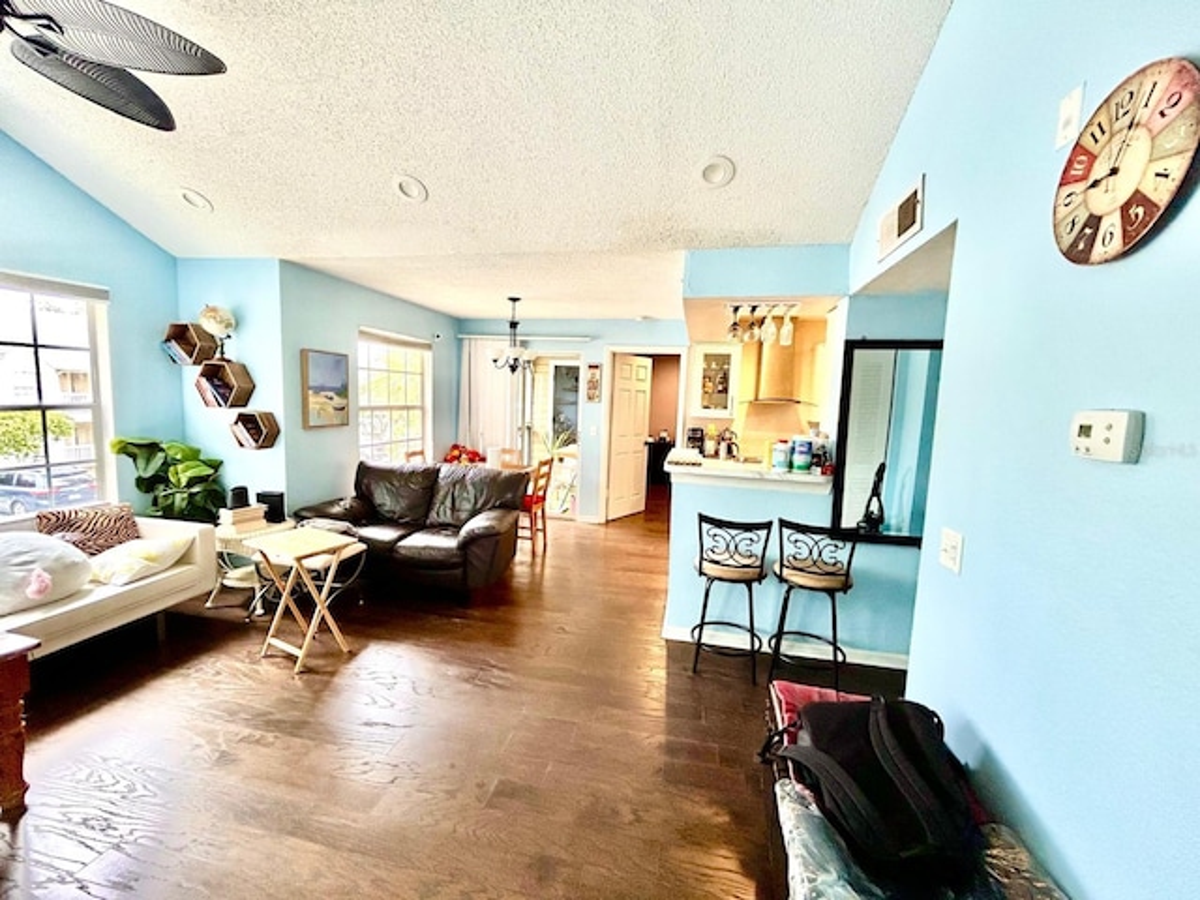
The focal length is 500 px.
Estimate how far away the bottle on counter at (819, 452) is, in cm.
301.8
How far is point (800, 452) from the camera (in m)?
2.959
